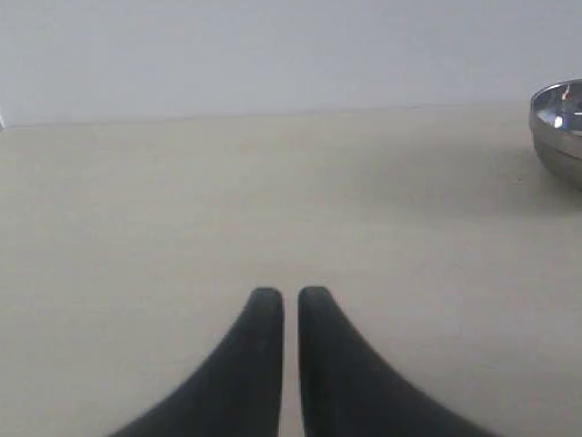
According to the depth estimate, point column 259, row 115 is 71 cm from the camera.
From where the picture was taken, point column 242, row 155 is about 62 cm away.
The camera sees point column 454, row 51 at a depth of 64 cm.
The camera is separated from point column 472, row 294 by 40 cm.
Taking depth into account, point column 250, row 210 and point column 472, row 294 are 21 cm apart.
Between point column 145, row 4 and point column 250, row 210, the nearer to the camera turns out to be point column 250, row 210.
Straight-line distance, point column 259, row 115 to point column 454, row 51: 24 cm.
